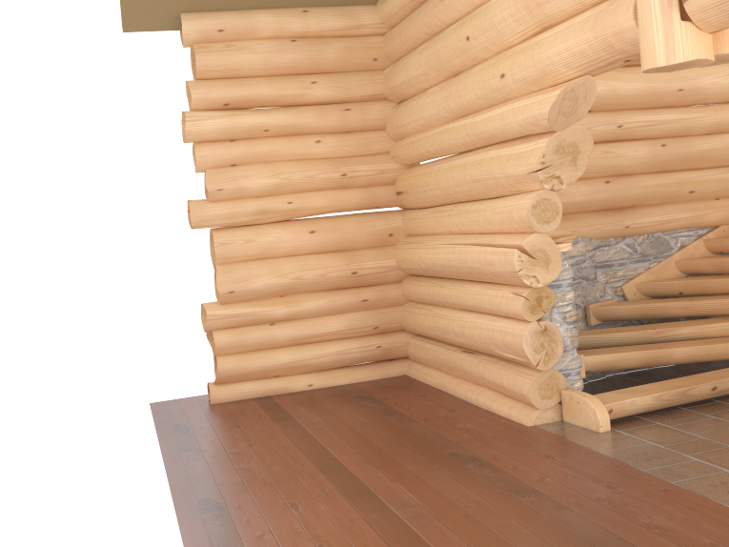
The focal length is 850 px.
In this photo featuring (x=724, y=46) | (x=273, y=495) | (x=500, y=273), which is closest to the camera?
(x=724, y=46)

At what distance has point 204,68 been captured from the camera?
9.27 meters

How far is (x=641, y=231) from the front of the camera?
8903mm

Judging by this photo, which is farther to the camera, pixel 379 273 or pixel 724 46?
pixel 379 273

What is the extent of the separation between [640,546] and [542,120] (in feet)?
10.8

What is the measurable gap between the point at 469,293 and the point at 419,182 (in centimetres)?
159

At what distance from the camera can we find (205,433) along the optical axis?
8.17 m

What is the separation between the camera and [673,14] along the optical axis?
486cm

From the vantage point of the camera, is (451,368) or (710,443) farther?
(451,368)

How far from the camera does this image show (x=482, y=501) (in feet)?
18.0

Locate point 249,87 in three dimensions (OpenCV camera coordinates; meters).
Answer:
(-1.29, -2.09, 9.40)

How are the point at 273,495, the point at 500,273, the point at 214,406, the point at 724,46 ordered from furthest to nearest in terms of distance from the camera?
the point at 214,406 > the point at 500,273 > the point at 273,495 > the point at 724,46

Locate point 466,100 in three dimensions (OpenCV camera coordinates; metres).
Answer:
(0.94, -1.59, 7.74)

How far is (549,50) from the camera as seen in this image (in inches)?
245

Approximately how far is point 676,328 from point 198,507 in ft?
15.7

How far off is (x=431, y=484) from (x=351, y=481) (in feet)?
2.01

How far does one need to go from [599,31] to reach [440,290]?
384 centimetres

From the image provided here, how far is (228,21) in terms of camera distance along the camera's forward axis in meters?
9.31

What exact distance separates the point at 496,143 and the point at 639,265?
243cm

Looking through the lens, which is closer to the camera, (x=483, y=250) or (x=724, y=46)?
(x=724, y=46)

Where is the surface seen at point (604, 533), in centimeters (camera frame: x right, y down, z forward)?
(134, 145, 479)

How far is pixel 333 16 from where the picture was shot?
9674 millimetres

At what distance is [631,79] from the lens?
343 inches
